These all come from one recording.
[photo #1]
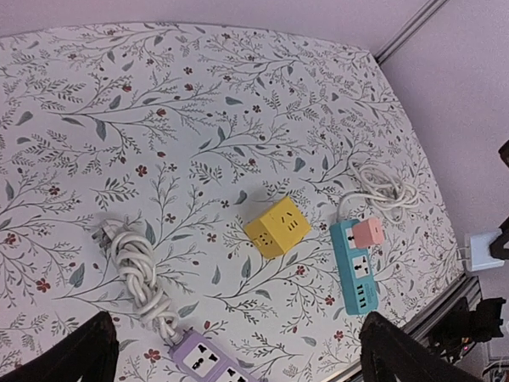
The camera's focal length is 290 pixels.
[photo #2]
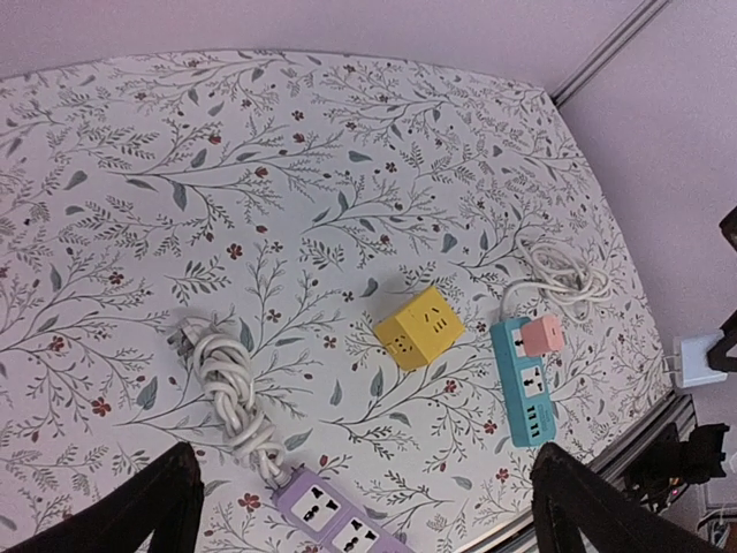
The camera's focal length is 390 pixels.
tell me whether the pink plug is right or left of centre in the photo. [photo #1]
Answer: right
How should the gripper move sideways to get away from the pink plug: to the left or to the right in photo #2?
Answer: left
